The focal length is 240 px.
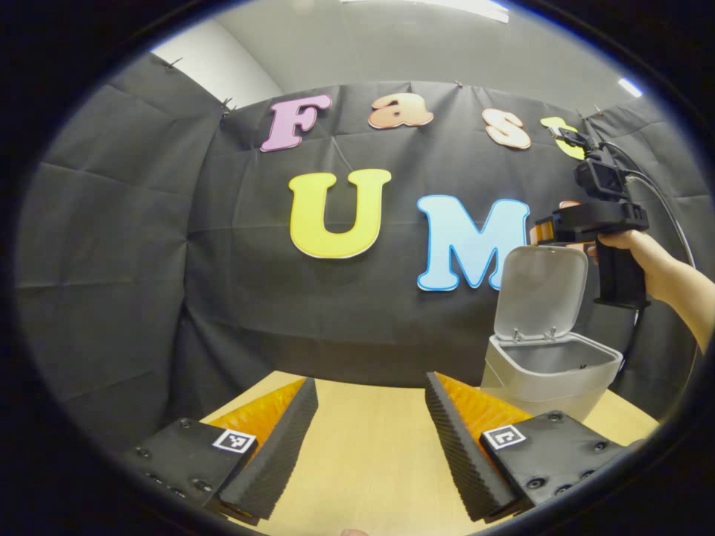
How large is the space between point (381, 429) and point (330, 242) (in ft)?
1.70

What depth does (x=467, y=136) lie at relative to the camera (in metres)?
0.51

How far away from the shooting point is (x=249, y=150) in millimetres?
628

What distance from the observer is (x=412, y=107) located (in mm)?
543

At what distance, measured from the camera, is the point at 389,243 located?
556 millimetres

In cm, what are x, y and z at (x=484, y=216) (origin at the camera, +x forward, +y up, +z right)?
(50.9, 14.4, 30.6)

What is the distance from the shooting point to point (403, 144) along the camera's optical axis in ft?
1.80

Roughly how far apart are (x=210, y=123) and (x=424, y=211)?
2.779ft

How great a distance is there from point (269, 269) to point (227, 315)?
219mm

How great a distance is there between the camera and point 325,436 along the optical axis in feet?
1.27

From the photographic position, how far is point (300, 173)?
23.61 inches

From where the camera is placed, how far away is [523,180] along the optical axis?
489mm

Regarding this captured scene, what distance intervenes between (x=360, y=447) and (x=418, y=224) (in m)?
0.58

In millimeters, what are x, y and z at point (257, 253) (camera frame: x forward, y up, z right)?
(609, 46, -273)

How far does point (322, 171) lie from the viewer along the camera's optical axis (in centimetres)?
58.7

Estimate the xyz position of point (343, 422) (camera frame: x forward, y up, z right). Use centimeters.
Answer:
(43.6, -39.8, -3.4)

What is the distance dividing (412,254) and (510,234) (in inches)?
10.12

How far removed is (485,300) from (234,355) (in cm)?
73.5
